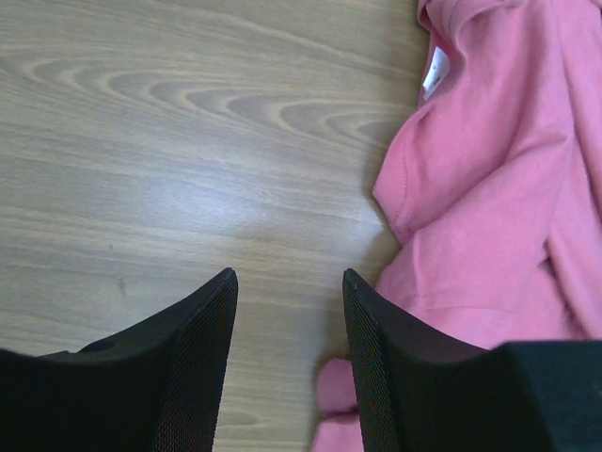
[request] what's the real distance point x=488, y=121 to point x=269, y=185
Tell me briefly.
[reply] The straight-line distance between point x=488, y=121 and point x=269, y=185 is 16.3 cm.
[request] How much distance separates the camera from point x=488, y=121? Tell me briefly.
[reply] In camera coordinates, point x=488, y=121 has a depth of 26.2 cm.
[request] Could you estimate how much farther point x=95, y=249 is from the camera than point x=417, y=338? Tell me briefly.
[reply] Point x=95, y=249 is more remote from the camera than point x=417, y=338 by 15.7 cm.
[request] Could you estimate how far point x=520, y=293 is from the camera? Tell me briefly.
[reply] Point x=520, y=293 has a depth from the camera of 24.5 cm.
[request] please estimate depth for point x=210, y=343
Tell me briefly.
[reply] Relative to the camera, point x=210, y=343 sits at a depth of 10.4 cm.
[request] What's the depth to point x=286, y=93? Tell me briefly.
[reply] Looking through the camera, point x=286, y=93 is about 25.6 cm away.
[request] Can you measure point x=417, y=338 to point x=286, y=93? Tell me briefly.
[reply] The estimated distance from point x=286, y=93 to point x=417, y=338 is 21.6 cm.
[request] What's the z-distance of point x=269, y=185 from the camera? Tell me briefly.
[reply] Seen from the camera, point x=269, y=185 lies at a depth of 25.4 cm.
